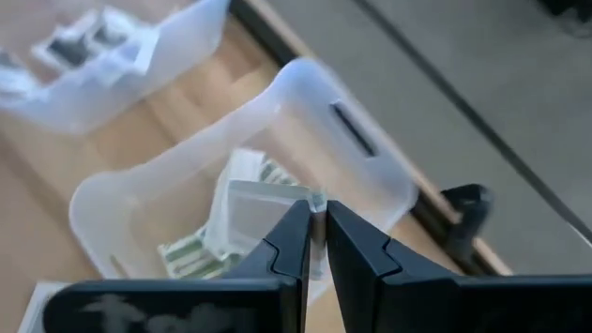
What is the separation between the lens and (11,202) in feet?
0.75

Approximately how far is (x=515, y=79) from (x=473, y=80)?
0.29m

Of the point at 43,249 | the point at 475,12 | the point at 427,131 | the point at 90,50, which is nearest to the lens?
the point at 43,249

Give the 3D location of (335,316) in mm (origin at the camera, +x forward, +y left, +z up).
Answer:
(262, -34, -129)

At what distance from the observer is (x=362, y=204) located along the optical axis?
29.5 cm

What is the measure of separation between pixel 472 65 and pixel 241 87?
171.5 cm

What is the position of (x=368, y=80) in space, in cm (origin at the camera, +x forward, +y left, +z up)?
(143.8, -34.2, 40.9)

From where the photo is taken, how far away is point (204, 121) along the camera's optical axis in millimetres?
284

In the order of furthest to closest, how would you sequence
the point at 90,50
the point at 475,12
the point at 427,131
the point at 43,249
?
the point at 475,12 → the point at 427,131 → the point at 90,50 → the point at 43,249

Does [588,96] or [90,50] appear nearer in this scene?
[90,50]

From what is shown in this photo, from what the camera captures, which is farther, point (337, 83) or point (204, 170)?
point (204, 170)

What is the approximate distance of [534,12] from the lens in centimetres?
185.9

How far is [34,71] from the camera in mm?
255

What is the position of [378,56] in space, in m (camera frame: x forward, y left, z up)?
(1.491, -0.406, 0.540)

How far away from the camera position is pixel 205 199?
0.858 feet

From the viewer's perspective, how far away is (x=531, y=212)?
4.681 ft

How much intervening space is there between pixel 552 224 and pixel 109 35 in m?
1.85

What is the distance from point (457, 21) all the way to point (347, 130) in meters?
1.85

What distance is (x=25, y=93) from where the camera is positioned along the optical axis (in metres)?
0.24

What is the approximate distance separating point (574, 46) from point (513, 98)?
0.71 meters

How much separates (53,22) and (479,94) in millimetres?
1767

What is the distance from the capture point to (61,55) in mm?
260

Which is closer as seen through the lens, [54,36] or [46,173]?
[46,173]
